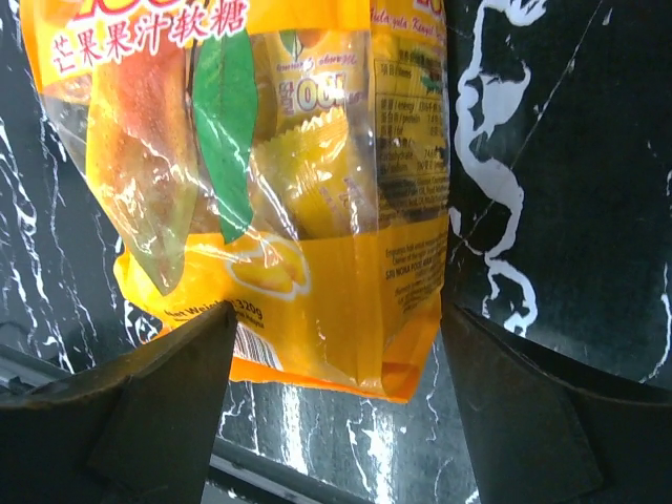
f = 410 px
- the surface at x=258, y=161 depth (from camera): 11 centimeters.
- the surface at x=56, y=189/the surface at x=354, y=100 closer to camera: The surface at x=354, y=100.
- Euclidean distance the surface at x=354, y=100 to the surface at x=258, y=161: 3 centimeters.
